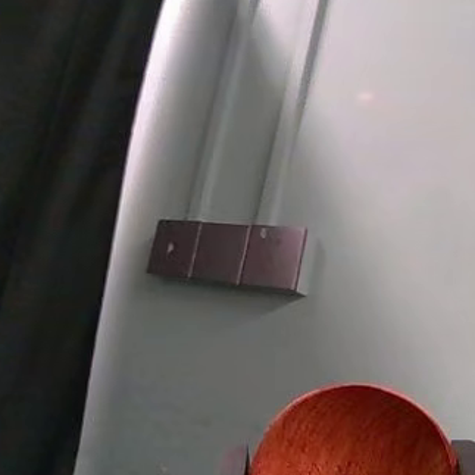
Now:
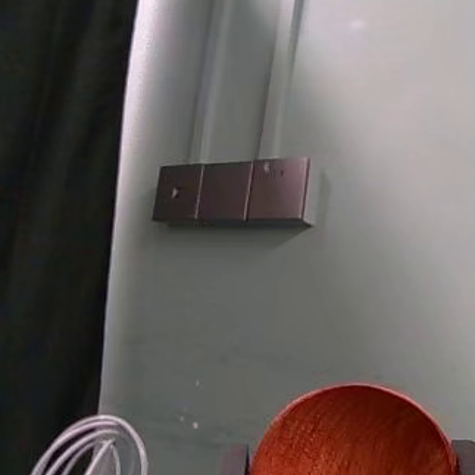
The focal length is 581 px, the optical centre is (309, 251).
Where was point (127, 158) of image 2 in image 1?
[126, 208]
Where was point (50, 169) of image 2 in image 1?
[49, 216]
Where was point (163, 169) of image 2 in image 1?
[161, 223]
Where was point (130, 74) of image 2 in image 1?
[136, 124]
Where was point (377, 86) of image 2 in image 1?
[378, 162]
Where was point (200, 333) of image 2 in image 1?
[185, 391]
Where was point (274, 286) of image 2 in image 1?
[262, 352]
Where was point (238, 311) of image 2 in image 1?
[225, 373]
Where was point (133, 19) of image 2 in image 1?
[144, 71]
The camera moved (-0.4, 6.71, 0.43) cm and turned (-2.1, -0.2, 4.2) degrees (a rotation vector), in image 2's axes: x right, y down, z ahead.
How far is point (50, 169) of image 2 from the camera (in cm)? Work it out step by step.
Match in image 1: (49, 216)
Lens distortion: small
Without the rotation = (49, 216) rotated by (2.1, 0.2, -4.2) degrees = (48, 214)
Parallax in y = 214 − 169 = 45 px
Pixels from centre = 214 − 251 = -37 px
Depth = (focal length × move down − pixels from centre × move ahead) ÷ parallax = (581 × 6.71 − (-37) × 0.43) ÷ 45 = (3898.51 − (-15.91)) ÷ 45 = 3914.42 ÷ 45 = 87.0 cm
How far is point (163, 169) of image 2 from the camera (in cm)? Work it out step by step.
Match in image 1: (161, 223)
Lens distortion: small
Without the rotation = (161, 223) rotated by (2.1, 0.2, -4.2) degrees = (160, 213)
Parallax in y = 213 − 169 = 44 px
Pixels from centre = 213 − 251 = -38 px
Depth = (focal length × move down − pixels from centre × move ahead) ÷ parallax = (581 × 6.71 − (-38) × 0.43) ÷ 44 = (3898.51 − (-16.34)) ÷ 44 = 3914.85 ÷ 44 = 89.0 cm
